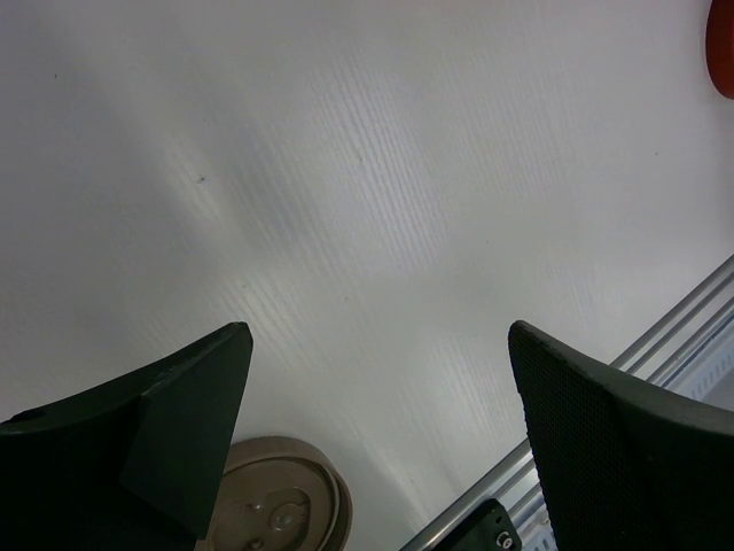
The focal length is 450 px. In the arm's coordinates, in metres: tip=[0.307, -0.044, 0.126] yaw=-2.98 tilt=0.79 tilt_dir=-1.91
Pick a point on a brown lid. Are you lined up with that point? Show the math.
Brown lid: pixel (283, 499)
Going straight down, the gripper lands at: (290, 274)
Gap right in the picture ≈ -0.010 m
Gap up in the picture ≈ -0.142 m
Picture right, in the arm's axes = (cos(yaw), sin(yaw)) = (cos(-2.98), sin(-2.98)) = (-0.987, -0.161)
Picture up, in the arm's axes = (-sin(yaw), cos(yaw)) = (0.161, -0.987)
Move = gap right * picture right + gap up * picture up = -0.010 * (-0.987, -0.161) + (-0.142) * (0.161, -0.987) = (-0.013, 0.142) m
New position = tip + move = (0.307, -0.044) + (-0.013, 0.142) = (0.294, 0.098) m
Length of the move = sqrt((-0.013)^2 + 0.142^2) = 0.143 m
Lined up (within 0.02 m)? 0.143 >= 0.02, so no
